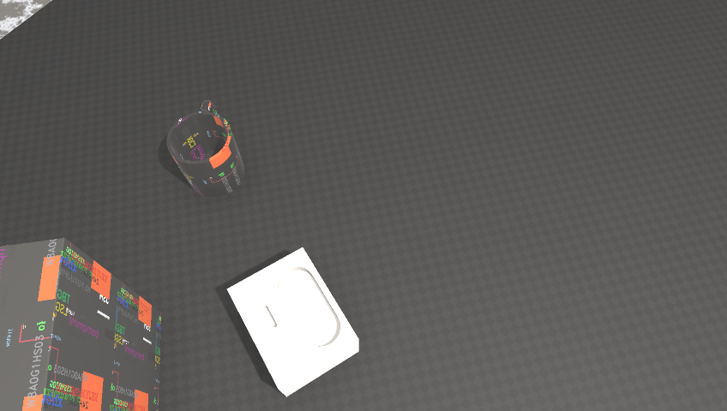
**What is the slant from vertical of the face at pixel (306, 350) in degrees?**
90

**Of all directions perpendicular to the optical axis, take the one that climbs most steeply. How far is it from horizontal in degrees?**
27

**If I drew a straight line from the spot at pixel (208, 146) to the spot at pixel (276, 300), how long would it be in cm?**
23.9

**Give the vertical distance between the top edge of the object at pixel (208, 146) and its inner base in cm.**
7.1

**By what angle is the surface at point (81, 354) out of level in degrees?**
90

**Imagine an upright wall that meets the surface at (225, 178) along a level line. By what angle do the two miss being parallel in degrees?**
1

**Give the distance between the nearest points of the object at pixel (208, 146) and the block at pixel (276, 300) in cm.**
13.3

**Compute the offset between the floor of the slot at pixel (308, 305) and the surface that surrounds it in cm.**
1.1

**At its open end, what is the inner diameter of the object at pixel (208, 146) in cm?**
6.3

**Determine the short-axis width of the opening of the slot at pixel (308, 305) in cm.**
3.7

